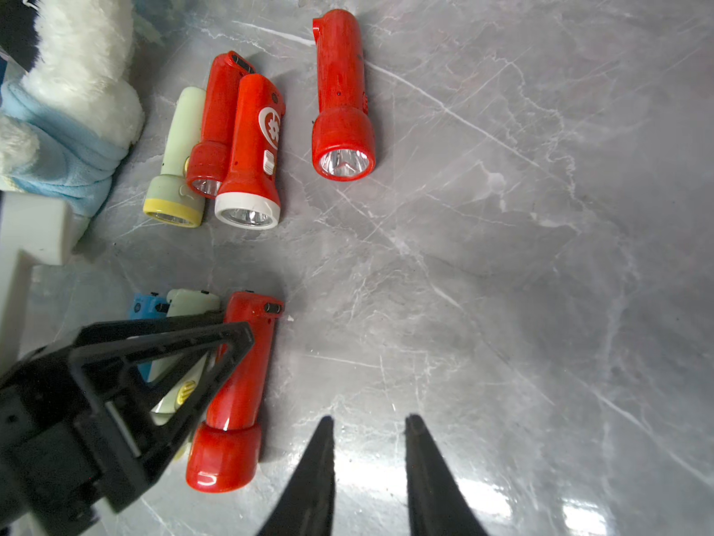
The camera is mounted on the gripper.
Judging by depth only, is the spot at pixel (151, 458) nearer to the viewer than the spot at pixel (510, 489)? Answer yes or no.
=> Yes
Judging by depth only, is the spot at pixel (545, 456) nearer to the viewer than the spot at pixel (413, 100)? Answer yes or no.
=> Yes
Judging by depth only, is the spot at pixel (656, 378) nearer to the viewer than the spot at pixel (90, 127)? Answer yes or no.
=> Yes
